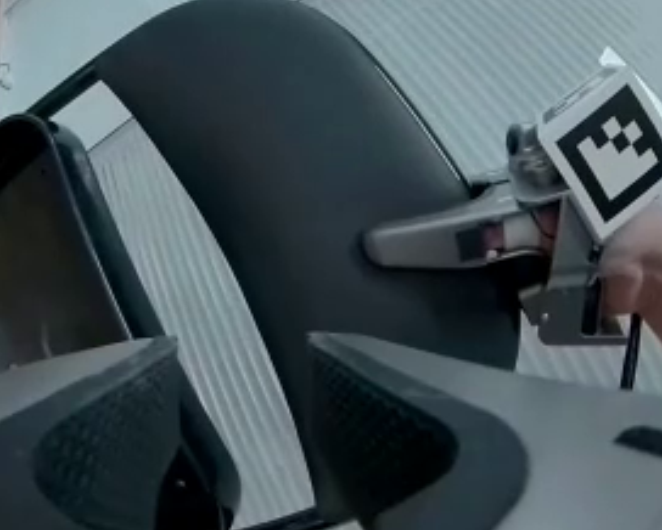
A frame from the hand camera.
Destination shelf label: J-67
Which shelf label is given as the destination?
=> The destination shelf label is J-67.
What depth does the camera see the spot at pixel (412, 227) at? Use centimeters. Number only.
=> 23.4
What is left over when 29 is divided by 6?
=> The remainder is 5.
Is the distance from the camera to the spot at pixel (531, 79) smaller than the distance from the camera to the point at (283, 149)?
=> no
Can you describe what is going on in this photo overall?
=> Two gripper jaws reach in from the bottom edge toward a large, dark, curved object in front of a pale ridged surface. On the right, a hand is near a handheld device that has a patterned cube attached, and its grey finger reaches over the dark object. Another dark object with a rounded corner is partly visible on the left.
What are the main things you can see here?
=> I can see two gripper jaws, a large dark curved object, another dark object on the left, a handheld device with a marker cube, part of a hand, and a pale ridged surface.
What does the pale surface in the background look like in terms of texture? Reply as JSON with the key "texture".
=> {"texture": "ridged with parallel lines"}
